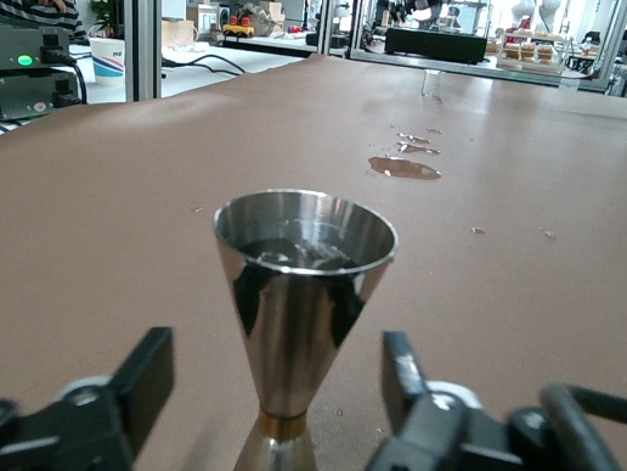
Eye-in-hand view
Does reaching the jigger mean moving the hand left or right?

right

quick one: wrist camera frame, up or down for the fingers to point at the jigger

up

